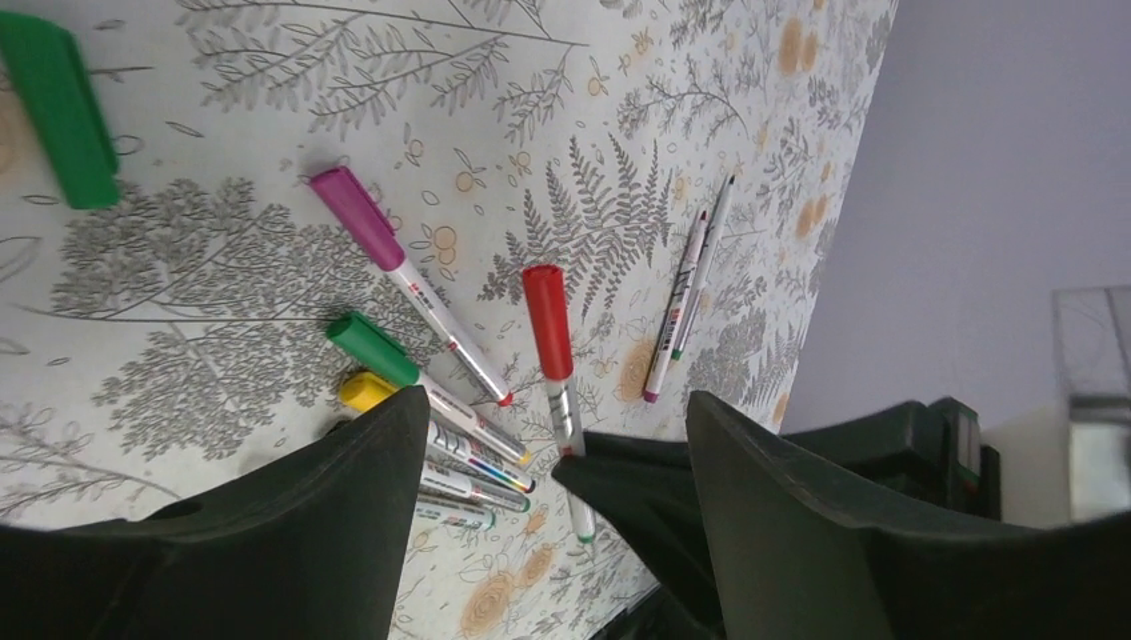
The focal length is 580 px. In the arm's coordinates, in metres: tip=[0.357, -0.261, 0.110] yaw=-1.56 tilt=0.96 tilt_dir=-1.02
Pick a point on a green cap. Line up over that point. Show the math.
Green cap: pixel (355, 334)
Going straight down, the gripper lands at: (345, 304)
Error right in the picture: about -0.004 m
Error up in the picture: about -0.008 m
Picture right, in the arm's axes = (cos(yaw), sin(yaw)) = (cos(-1.56), sin(-1.56)) = (0.011, -1.000)
Picture up, in the arm's axes = (-sin(yaw), cos(yaw)) = (1.000, 0.011)
Move = error right * picture right + error up * picture up = -0.004 * (0.011, -1.000) + (-0.008) * (1.000, 0.011) = (-0.008, 0.004) m
Target = tip + move = (0.357, -0.261) + (-0.008, 0.004) = (0.349, -0.257) m
Distance to move = sqrt((-0.008)^2 + 0.004^2) = 0.009 m
Lined up already (within 0.02 m)? 0.009 < 0.02, so yes
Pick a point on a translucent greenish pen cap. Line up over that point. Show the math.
Translucent greenish pen cap: pixel (44, 66)
Going straight down, the gripper lands at: (345, 304)
Error right in the picture: about -0.064 m
Error up in the picture: about 0.079 m
Picture right, in the arm's axes = (cos(yaw), sin(yaw)) = (cos(-1.56), sin(-1.56)) = (0.011, -1.000)
Picture up, in the arm's axes = (-sin(yaw), cos(yaw)) = (1.000, 0.011)
Move = error right * picture right + error up * picture up = -0.064 * (0.011, -1.000) + 0.079 * (1.000, 0.011) = (0.078, 0.065) m
Target = tip + move = (0.357, -0.261) + (0.078, 0.065) = (0.435, -0.196) m
Distance to move = sqrt(0.078^2 + 0.065^2) = 0.102 m
Lined up already (within 0.02 m)? 0.102 >= 0.02, so no
